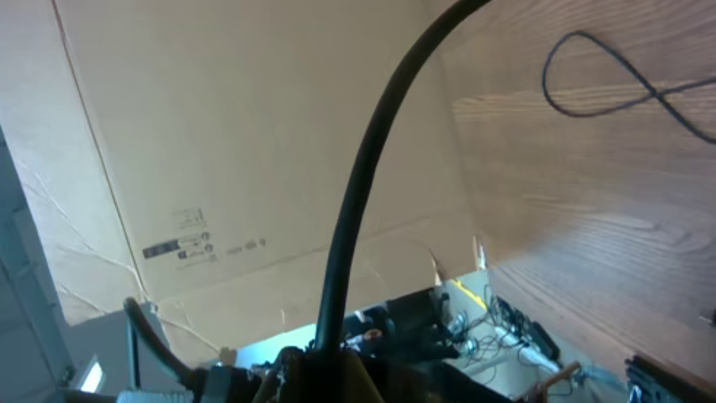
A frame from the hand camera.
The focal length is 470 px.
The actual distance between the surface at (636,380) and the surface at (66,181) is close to 93.9 centimetres.
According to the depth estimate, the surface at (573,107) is 62.8 centimetres from the camera.
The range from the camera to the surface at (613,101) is 56.2 centimetres.
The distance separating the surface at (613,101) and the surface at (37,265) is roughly 353.9 centimetres.
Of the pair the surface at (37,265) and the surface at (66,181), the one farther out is the surface at (37,265).
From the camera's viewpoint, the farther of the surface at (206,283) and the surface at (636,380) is the surface at (206,283).
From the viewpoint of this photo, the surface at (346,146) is 91.9 centimetres away.
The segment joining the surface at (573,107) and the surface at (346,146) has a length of 42.0 centimetres.
